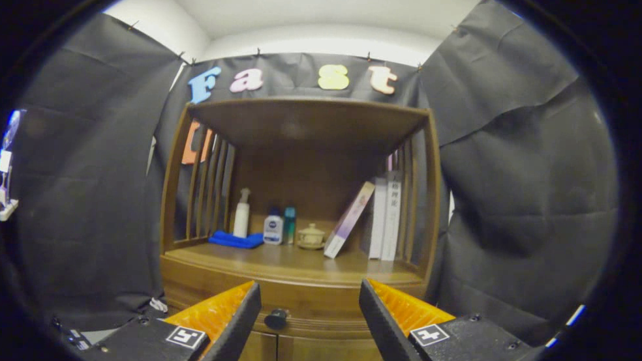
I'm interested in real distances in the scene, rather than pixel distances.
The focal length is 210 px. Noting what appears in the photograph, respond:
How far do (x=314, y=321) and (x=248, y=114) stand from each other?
0.52m

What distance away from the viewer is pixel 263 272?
0.34m

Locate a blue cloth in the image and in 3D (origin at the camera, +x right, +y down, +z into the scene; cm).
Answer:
(236, 240), at (-23.5, 18.7, 52.9)

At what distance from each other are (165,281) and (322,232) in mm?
461

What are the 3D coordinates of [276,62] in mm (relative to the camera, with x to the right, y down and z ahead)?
(-288, -954, 1217)

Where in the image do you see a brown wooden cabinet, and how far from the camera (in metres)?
(305,352), 0.268 metres

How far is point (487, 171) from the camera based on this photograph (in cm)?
64.6

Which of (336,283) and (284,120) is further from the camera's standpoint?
(284,120)

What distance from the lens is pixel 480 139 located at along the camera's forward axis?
688 mm

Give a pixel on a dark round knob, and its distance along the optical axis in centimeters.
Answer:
(276, 318), 26.4 centimeters

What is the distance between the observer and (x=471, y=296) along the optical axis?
21.65 inches

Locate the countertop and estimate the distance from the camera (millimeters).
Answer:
(291, 261), 443 millimeters

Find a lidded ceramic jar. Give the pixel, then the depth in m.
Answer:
(310, 236), 0.591 m

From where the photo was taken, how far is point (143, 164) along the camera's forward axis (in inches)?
36.09

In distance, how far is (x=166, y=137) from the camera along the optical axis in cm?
102.0

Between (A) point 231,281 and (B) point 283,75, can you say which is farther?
(B) point 283,75

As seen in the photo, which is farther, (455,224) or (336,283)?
(455,224)

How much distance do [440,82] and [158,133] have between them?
176.5 cm

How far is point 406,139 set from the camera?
52.3cm

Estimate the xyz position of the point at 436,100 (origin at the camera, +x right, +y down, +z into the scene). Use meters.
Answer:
(0.683, -0.562, 1.011)

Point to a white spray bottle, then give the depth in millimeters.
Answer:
(241, 214), 634 millimeters

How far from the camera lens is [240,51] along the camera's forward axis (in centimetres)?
127.6

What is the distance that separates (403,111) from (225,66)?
144.5 centimetres
